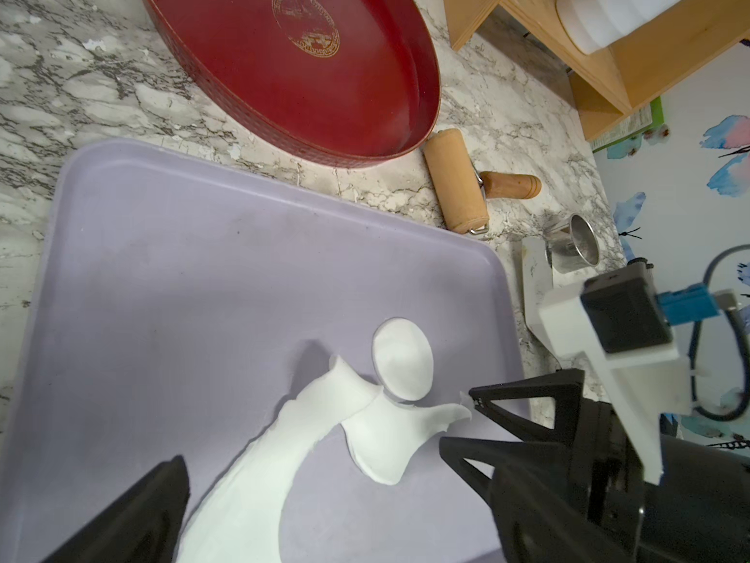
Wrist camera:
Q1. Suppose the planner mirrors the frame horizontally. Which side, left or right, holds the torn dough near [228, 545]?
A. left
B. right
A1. B

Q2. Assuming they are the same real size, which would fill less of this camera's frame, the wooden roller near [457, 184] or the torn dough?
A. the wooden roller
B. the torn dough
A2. A

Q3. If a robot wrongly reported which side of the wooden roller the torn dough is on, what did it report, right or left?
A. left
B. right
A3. B

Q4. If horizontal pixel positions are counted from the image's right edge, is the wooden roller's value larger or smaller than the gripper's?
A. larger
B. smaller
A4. B

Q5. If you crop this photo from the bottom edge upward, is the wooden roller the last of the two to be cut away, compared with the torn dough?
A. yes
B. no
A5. A

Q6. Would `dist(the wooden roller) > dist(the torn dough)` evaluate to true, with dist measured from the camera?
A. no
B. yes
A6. B

